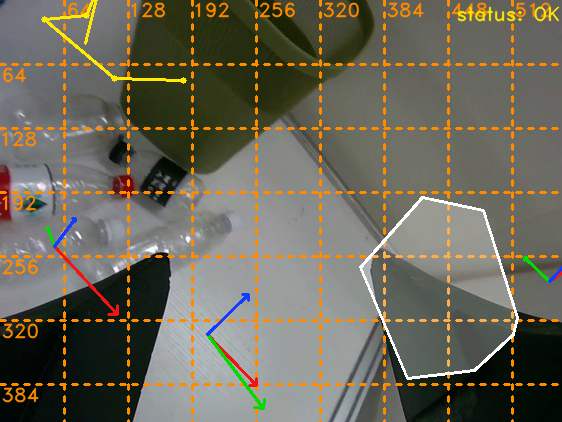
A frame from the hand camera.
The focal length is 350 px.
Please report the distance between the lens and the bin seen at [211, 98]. 41.7 cm
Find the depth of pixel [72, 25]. 52.9 cm
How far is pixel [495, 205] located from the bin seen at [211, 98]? 54.1 cm
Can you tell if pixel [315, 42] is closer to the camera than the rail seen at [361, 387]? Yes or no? Yes
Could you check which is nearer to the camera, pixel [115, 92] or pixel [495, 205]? Pixel [115, 92]
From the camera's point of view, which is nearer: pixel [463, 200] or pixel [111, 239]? Pixel [111, 239]
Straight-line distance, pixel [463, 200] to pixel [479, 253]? 12.7 cm
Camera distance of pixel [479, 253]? 70.6 cm
